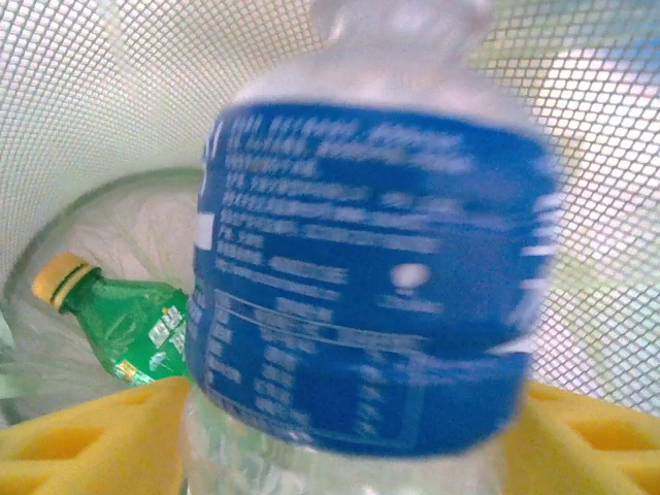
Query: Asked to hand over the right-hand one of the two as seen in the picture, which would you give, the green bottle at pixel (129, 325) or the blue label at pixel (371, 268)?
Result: The blue label
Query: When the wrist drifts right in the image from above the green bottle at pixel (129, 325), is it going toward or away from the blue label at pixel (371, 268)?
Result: Toward
